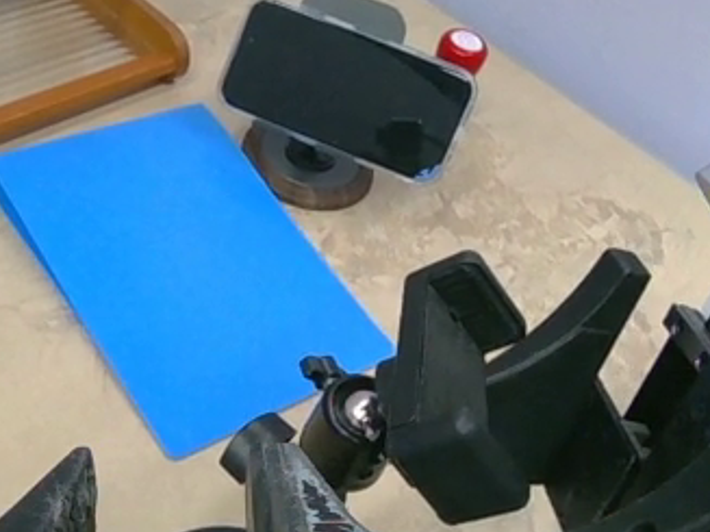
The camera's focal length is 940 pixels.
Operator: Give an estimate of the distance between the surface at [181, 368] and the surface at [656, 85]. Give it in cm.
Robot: about 51.1 centimetres
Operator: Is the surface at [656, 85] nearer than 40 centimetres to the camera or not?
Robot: nope
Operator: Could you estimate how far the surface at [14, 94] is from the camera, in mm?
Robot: about 610 millimetres
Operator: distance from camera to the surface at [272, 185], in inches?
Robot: about 24.6 inches
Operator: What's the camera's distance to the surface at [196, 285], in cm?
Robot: about 54.2 centimetres
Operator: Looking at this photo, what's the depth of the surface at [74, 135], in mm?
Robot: about 580 millimetres
